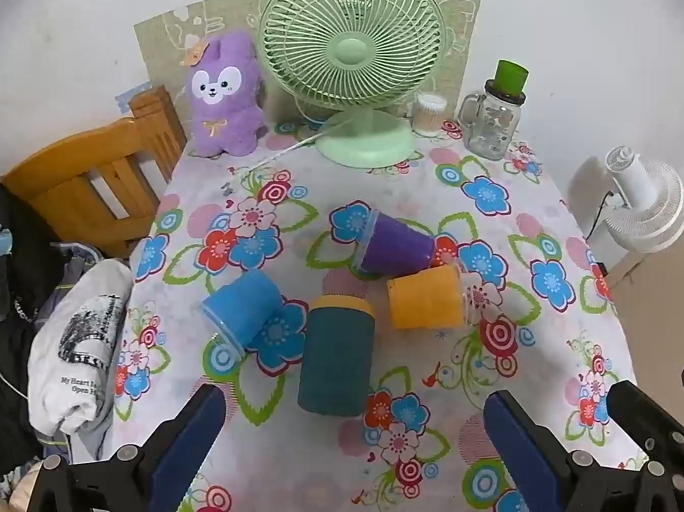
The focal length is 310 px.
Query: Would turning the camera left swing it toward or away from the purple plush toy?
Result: toward
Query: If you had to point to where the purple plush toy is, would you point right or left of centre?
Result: left
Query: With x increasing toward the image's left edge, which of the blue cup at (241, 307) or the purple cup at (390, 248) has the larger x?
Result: the blue cup
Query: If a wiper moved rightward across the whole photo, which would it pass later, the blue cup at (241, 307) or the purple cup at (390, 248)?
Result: the purple cup
